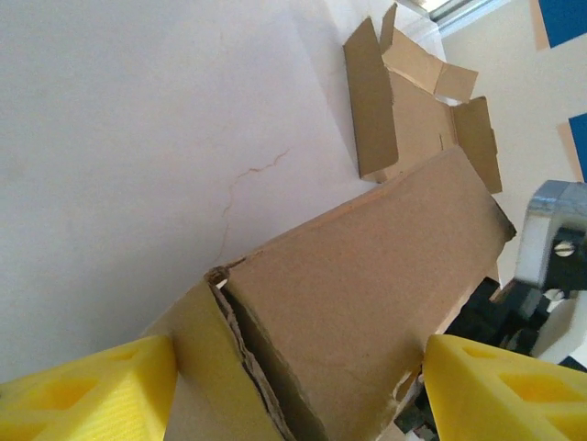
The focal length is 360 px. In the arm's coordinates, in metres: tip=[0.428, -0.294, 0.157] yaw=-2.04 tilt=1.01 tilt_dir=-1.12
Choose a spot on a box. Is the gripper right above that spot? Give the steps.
Box: at (367, 276)
Spot straight below the gripper: (300, 354)
Error right in the picture ≈ 0.016 m
Error up in the picture ≈ 0.020 m
Picture right, in the arm's axes = (cos(yaw), sin(yaw)) = (cos(-2.04), sin(-2.04)) = (-0.452, -0.892)
Picture up, in the arm's axes = (-sin(yaw), cos(yaw)) = (0.892, -0.452)
Move = error right * picture right + error up * picture up = 0.016 * (-0.452, -0.892) + 0.020 * (0.892, -0.452) = (0.011, -0.023) m
Target = tip + move = (0.428, -0.294) + (0.011, -0.023) = (0.439, -0.317) m
Distance to move = sqrt(0.011^2 + (-0.023)^2) = 0.025 m
Lined up (within 0.02 m)? 0.025 >= 0.02, so no
